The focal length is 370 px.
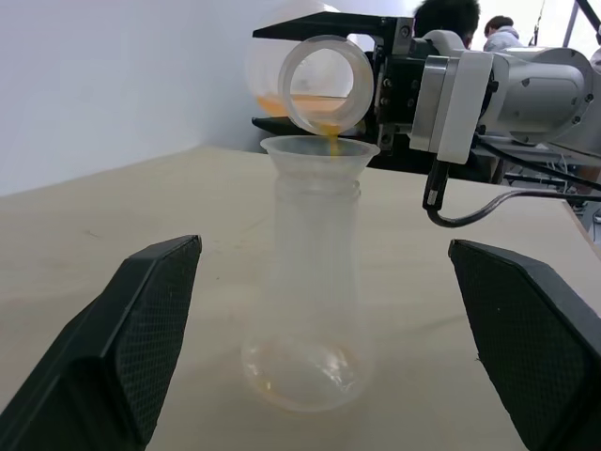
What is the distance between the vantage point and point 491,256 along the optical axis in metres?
0.084

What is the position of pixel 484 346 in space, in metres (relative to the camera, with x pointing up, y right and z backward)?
(-0.027, 0.041, -0.083)

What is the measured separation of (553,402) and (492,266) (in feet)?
0.096

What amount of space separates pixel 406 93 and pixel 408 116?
12 millimetres

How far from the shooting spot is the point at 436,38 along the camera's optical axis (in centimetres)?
21.2

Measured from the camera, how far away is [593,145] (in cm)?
23.7

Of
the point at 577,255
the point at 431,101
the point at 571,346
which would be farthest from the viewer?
the point at 577,255

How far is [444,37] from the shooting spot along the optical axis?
0.211m

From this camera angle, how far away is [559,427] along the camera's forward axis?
0.061m

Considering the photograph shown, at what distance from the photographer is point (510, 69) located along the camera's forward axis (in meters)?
0.213

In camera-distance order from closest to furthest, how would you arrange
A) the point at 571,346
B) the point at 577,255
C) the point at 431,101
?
the point at 571,346 < the point at 431,101 < the point at 577,255

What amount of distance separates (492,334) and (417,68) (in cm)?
15.7

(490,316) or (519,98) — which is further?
(519,98)

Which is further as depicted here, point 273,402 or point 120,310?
point 273,402

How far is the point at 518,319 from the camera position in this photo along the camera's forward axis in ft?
0.234

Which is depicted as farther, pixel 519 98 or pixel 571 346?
pixel 519 98

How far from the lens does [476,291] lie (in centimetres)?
8.9

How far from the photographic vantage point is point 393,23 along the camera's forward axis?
198mm

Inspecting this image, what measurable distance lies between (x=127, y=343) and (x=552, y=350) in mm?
72

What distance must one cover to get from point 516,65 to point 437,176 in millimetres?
87

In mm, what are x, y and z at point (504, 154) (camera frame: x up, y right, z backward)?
(55, 154, -277)

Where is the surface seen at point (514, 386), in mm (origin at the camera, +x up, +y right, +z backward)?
(-31, 42, -72)

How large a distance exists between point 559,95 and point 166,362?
260mm
